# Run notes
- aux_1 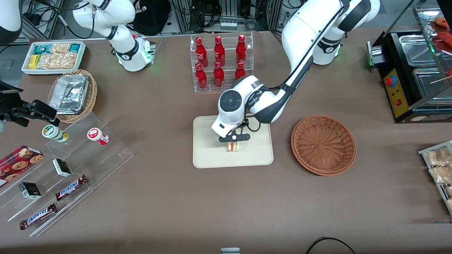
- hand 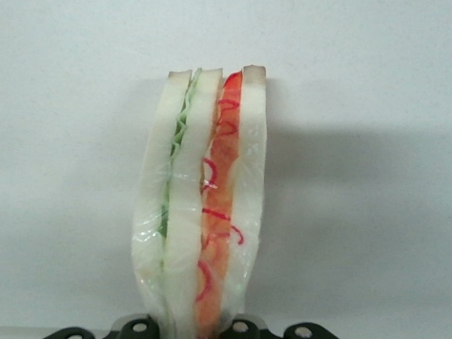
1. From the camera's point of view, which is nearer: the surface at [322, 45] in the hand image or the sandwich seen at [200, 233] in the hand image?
sandwich seen at [200, 233] in the hand image
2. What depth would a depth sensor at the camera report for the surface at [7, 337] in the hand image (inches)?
10.1
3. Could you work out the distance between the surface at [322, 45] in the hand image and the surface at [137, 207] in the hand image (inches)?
5.2
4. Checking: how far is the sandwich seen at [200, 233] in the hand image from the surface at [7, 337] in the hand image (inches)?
8.4
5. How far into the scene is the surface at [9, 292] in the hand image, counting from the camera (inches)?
9.7
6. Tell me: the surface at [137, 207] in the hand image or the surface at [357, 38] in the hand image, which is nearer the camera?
surface at [137, 207] in the hand image
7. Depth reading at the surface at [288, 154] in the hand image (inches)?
8.6
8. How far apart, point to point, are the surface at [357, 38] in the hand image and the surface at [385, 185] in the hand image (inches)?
3.4
